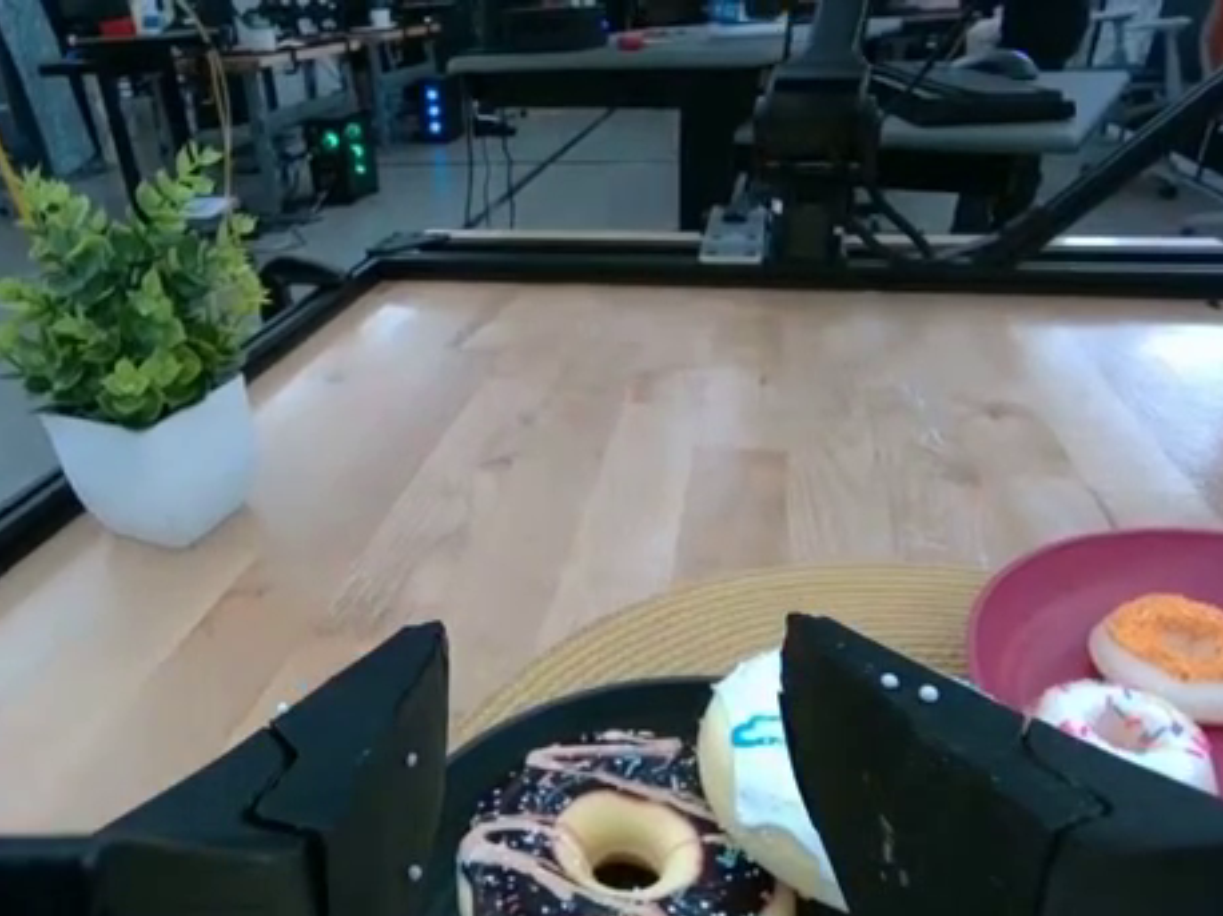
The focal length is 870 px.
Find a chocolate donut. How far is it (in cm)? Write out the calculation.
Location: (607, 877)
Opposite edges: (460, 846), (732, 846)
Apparent span = 732 − 460 = 272 px
True span ≈ 6.9 cm
Distance from the camera = focal length × true span ÷ apparent span = 870 × 6.9 ÷ 272 = 22.1 cm
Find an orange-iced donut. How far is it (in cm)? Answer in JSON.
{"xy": [1176, 650], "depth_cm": 27.8}
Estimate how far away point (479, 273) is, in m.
0.761
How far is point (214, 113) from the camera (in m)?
3.708
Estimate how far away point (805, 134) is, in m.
0.642
